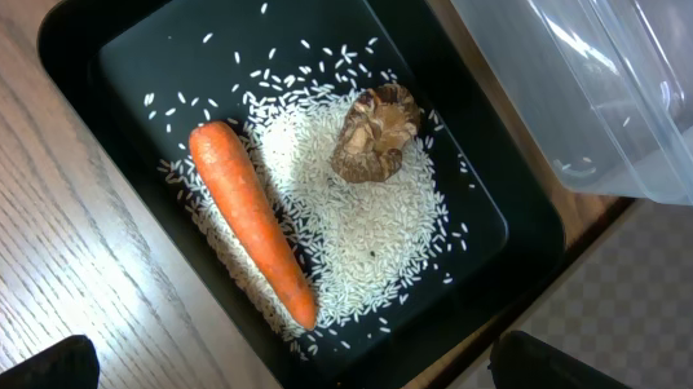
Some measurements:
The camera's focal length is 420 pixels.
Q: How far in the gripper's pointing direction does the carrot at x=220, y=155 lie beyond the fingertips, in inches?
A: 5.7 inches forward.
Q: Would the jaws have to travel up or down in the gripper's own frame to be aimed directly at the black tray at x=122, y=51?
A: It's up.
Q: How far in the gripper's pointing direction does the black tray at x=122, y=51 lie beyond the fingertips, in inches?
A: 7.5 inches forward.
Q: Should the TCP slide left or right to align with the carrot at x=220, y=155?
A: Left, no doubt.
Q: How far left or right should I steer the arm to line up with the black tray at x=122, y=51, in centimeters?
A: Just about 10.3 centimeters to the left.
